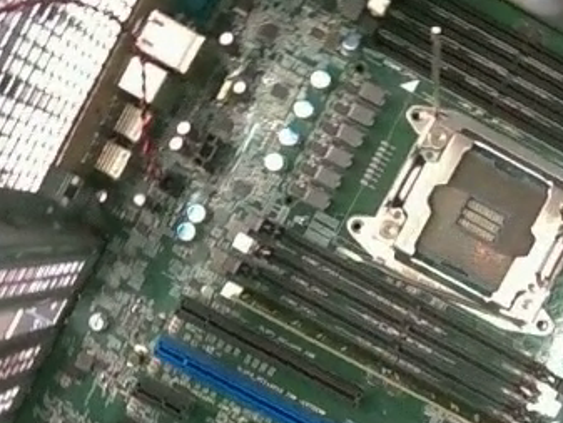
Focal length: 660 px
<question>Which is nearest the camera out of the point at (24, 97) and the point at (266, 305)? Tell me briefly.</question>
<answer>I'd say the point at (24, 97).</answer>
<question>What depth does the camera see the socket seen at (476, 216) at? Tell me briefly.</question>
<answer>Estimated at 286 millimeters.</answer>
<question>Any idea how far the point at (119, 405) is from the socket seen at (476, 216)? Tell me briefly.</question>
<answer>My estimate is 182 millimeters.</answer>
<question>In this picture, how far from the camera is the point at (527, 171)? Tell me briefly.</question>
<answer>I'd say 280 millimeters.</answer>
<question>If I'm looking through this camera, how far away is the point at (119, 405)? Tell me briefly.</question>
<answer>Depth: 303 millimeters.</answer>
